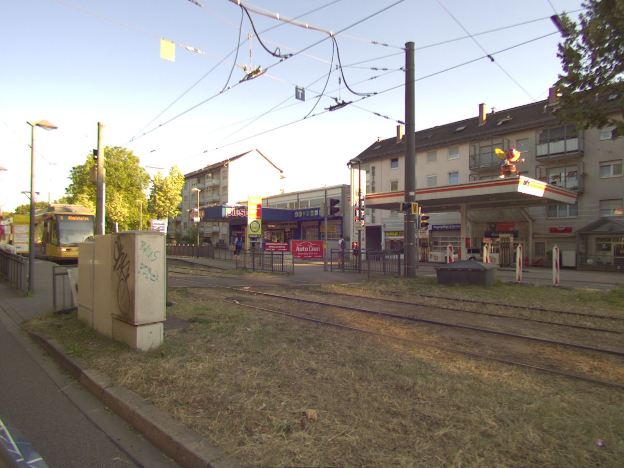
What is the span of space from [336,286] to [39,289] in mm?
8521

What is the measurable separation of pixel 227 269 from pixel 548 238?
91.6ft

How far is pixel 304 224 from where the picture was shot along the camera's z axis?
2200 inches

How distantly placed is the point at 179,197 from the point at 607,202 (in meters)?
33.0

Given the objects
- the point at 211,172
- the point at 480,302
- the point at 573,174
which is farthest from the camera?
the point at 211,172

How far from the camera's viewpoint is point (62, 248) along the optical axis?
21225 mm

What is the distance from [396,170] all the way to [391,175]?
0.86 metres

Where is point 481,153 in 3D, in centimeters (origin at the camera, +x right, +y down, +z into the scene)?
(1642, -762, 3767)

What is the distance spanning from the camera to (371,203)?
30.0 m

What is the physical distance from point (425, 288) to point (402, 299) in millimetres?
2029

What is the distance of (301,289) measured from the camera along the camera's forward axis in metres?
11.5

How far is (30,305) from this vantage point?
8.64 meters

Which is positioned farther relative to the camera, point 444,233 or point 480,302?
point 444,233

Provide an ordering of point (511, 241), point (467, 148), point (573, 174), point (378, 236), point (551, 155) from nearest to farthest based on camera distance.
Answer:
point (511, 241) < point (573, 174) < point (551, 155) < point (467, 148) < point (378, 236)

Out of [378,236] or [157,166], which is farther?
[378,236]

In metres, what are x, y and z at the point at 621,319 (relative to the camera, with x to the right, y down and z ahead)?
(5.73, 1.54, 7.23)

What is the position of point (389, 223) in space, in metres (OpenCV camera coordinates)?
(9.01, -1.22, 45.61)

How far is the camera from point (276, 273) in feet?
56.1

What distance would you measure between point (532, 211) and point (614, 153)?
709cm

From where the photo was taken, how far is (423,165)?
42.3m

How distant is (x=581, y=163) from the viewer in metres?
31.3

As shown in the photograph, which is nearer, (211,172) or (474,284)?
(474,284)

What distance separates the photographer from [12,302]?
9121 millimetres
